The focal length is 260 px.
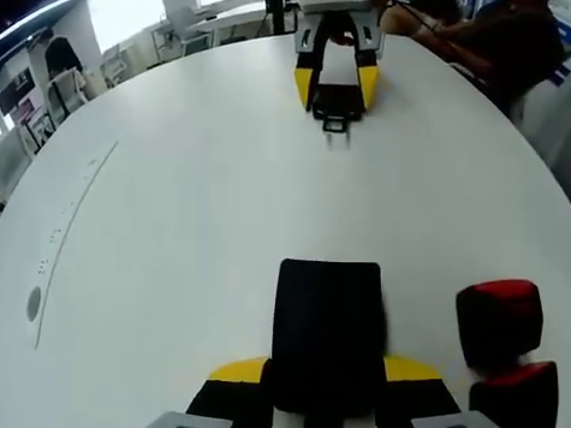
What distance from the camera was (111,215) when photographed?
0.706 ft

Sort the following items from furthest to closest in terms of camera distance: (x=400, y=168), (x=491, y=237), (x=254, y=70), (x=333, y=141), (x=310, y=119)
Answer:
(x=254, y=70), (x=310, y=119), (x=333, y=141), (x=400, y=168), (x=491, y=237)

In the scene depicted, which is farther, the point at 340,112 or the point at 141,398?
the point at 340,112

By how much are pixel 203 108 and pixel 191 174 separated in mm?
138

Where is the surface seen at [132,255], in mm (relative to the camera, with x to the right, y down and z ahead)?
(-127, 31, 180)

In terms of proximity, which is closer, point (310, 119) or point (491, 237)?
point (491, 237)

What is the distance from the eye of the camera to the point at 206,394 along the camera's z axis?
68 mm

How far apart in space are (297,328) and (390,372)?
4.1cm

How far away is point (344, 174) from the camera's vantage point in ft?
0.64

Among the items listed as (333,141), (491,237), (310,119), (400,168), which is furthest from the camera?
(310,119)

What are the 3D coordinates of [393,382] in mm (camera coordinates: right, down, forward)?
(36, 59, 68)

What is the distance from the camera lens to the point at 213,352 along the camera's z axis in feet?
0.42

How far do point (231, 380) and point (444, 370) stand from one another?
0.11m

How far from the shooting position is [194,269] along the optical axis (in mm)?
164

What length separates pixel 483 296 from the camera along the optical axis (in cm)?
9.9

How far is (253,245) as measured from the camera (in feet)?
0.55

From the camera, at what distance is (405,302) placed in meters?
0.13

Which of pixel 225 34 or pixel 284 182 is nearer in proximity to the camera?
pixel 284 182

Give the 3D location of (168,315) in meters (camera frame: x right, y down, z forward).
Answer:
(-0.079, 0.064, 0.146)

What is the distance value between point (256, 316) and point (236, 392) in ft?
0.22

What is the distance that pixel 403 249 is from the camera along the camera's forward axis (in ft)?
0.49

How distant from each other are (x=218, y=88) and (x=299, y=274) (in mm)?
346

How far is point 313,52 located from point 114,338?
31.8cm
